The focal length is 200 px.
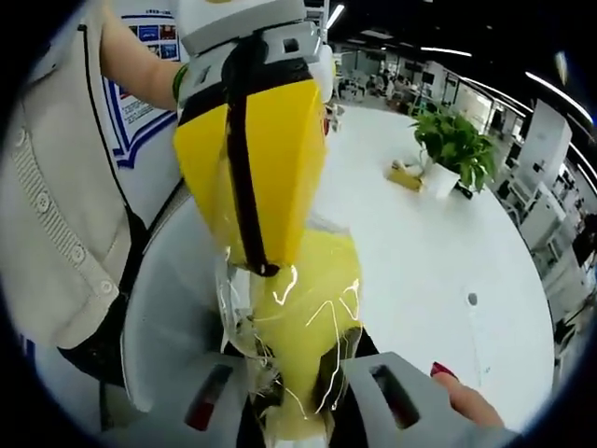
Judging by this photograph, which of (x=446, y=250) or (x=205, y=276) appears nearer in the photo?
(x=205, y=276)

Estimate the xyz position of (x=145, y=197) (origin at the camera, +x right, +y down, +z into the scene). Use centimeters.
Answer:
(-131.8, -20.0, 128.8)

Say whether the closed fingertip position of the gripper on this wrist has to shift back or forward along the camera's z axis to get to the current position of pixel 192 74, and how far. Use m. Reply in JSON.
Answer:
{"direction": "back", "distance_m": 0.053}

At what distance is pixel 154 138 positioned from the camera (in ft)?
4.012

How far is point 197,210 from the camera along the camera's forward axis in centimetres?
36.7

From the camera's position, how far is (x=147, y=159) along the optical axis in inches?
47.75

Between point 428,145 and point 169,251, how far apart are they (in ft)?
2.658

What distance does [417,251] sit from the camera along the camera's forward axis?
450mm

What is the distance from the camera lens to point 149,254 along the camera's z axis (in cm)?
26.4

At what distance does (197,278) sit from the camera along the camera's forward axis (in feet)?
1.149

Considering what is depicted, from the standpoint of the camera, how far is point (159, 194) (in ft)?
5.000

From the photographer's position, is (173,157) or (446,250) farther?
(173,157)

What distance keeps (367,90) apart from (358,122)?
16.820ft

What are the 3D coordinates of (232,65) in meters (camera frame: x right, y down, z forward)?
(-0.033, -0.077, 0.071)

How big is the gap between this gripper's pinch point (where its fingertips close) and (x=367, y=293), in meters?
0.299

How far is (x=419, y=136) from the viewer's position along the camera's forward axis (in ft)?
1.992

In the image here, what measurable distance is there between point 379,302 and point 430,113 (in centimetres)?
64.5

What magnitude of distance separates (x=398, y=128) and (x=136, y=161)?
195.7 cm

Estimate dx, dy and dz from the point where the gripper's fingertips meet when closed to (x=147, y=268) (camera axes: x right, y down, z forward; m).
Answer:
(-0.268, 0.025, 0.125)

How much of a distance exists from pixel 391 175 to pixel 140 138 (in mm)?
1678

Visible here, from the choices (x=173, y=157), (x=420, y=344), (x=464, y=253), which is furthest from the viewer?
(x=173, y=157)

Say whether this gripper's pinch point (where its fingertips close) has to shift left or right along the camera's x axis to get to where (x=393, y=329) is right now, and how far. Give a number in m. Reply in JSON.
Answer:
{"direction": "right", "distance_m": 0.176}

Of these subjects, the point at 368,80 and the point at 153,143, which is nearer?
the point at 153,143

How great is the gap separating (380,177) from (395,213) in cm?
18.9

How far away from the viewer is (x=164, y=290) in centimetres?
27.3

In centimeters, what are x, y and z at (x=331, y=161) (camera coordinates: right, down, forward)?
(12.4, -23.0, 74.0)

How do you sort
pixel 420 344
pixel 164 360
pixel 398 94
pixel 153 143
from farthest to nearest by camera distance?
pixel 398 94 > pixel 153 143 > pixel 420 344 > pixel 164 360
